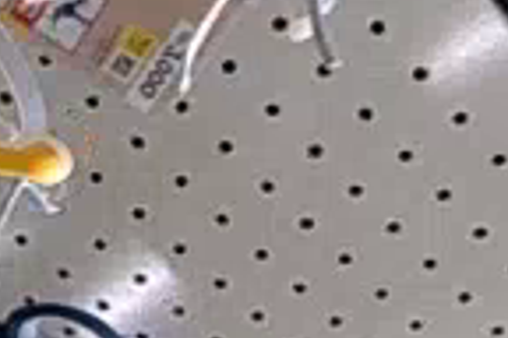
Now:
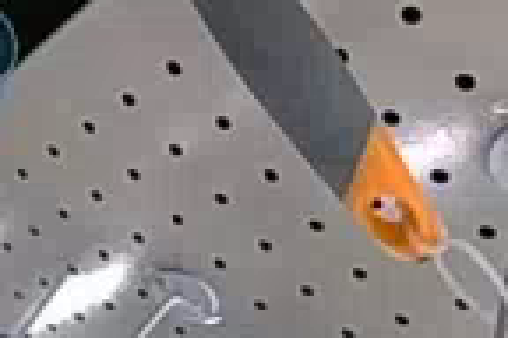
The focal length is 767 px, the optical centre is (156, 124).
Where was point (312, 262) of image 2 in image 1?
out of view
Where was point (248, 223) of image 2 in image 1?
out of view
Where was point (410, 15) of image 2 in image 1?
out of view
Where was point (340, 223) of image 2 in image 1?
out of view
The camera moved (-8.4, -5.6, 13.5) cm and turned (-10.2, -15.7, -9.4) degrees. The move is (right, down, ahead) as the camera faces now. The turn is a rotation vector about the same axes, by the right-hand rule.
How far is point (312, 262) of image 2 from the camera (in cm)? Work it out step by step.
Match in image 1: out of view, so can't triangulate
Depth ≈ 33.1 cm
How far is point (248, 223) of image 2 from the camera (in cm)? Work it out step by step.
Match in image 1: out of view, so can't triangulate
Depth ≈ 33.4 cm
